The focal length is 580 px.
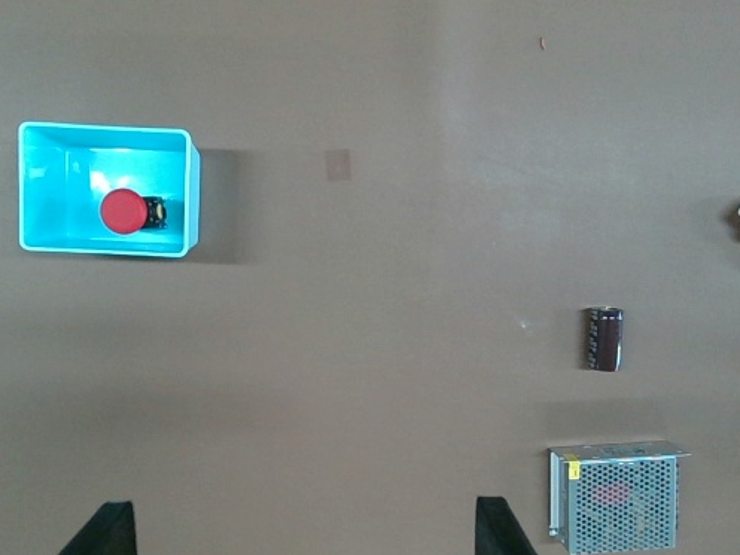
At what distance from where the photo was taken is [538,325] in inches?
23.31

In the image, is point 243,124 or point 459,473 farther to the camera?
point 459,473

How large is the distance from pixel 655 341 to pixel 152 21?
0.59 m

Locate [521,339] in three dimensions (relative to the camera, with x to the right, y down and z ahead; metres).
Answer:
(0.154, 0.064, 0.592)

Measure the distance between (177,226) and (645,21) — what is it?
49.8 centimetres

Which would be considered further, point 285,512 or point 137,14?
point 285,512

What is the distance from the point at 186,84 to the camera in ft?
1.80

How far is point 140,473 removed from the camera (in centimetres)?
57.0

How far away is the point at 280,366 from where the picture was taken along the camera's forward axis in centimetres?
57.4

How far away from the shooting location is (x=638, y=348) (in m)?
0.60

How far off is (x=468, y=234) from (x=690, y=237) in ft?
0.75

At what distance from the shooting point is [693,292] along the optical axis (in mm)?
602

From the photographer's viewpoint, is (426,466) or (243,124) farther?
(426,466)

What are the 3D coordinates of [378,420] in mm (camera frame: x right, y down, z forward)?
(9, 146, 586)

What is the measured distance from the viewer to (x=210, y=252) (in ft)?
1.84

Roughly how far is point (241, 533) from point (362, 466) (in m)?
0.14

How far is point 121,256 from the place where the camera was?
21.81 inches
